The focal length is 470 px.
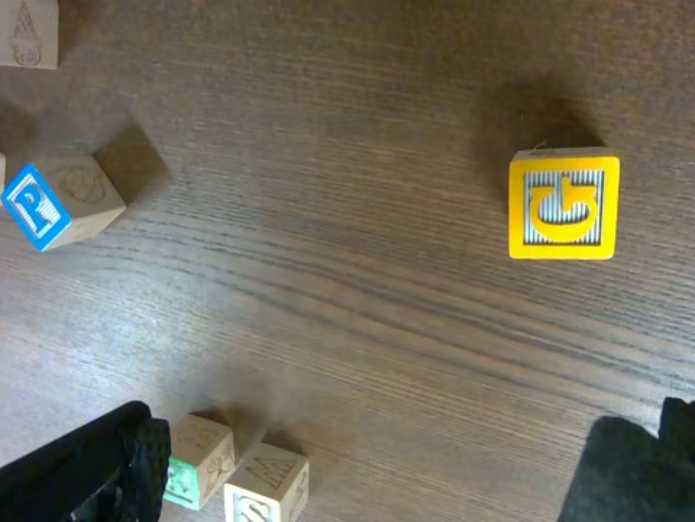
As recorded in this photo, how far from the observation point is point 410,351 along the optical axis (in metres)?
0.203

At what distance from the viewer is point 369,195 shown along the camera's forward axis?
18.7 centimetres

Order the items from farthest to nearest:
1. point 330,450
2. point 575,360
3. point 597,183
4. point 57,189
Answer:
point 330,450 → point 57,189 → point 575,360 → point 597,183

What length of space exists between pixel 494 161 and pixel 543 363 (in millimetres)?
82

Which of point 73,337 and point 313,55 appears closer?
point 313,55

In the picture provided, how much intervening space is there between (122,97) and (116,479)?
7.48 inches

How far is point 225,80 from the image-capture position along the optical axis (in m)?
0.197

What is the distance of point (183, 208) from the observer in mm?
226

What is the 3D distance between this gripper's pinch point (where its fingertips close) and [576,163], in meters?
0.091

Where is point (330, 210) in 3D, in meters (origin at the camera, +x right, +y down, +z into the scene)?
(-0.006, -0.021, 0.197)

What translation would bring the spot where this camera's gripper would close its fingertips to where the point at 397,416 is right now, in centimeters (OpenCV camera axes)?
(1.5, 3.7, 12.2)

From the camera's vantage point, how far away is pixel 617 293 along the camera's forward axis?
162mm

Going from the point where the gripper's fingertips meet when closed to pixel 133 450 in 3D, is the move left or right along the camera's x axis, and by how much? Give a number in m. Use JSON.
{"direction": "left", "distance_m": 0.043}

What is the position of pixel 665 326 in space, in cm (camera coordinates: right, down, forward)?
(11.5, 2.4, 15.9)

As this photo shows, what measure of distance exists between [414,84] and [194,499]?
22.2cm

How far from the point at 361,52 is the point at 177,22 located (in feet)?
0.266

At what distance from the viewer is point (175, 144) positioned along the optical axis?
8.50 inches

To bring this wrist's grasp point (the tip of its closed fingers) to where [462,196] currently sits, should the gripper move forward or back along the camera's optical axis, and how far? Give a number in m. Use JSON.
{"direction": "forward", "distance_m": 0.079}

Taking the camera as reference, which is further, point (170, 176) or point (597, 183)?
point (170, 176)

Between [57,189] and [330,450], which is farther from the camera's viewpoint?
[330,450]

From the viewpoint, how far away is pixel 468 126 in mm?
165

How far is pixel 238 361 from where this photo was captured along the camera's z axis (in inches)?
9.56

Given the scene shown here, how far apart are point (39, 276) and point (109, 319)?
0.050 m

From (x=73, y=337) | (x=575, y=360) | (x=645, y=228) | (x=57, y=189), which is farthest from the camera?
(x=73, y=337)

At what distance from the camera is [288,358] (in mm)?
230

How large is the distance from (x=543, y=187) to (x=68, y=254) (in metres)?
0.246

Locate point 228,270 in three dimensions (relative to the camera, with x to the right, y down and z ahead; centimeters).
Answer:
(-5.5, 0.4, 22.7)
